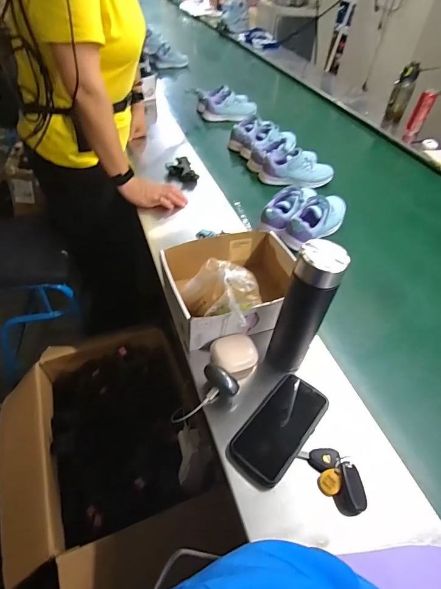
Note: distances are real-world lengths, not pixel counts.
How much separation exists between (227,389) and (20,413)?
0.533 m

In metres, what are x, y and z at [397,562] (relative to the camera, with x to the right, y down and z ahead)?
(0.209, 0.316, 0.406)

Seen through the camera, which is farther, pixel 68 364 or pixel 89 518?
pixel 68 364

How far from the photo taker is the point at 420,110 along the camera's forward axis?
1281 mm

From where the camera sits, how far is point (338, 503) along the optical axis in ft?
1.429

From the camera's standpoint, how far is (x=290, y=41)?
235.5 centimetres

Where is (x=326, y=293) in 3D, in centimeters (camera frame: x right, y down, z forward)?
(14.2, -0.1, 46.0)

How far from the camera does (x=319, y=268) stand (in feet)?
1.407

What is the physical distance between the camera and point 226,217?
0.888 metres

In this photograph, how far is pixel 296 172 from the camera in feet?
3.299

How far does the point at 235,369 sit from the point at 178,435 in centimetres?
30.9

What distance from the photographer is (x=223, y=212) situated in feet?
2.956

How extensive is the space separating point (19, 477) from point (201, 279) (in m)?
0.548

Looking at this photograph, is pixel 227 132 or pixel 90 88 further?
pixel 227 132

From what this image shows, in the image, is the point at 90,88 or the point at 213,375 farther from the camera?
the point at 90,88

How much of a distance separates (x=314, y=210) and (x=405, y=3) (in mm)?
2143

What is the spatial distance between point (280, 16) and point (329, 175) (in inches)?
76.62

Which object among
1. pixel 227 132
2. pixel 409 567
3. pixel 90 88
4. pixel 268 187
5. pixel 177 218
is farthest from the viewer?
pixel 227 132

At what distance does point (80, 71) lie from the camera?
0.656 m

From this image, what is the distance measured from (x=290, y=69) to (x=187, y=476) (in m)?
2.356

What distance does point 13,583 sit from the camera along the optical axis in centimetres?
62.0

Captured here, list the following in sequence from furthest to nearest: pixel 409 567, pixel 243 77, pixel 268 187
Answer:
pixel 243 77 → pixel 268 187 → pixel 409 567

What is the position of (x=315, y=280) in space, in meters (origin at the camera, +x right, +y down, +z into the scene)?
(0.122, -0.018, 0.440)
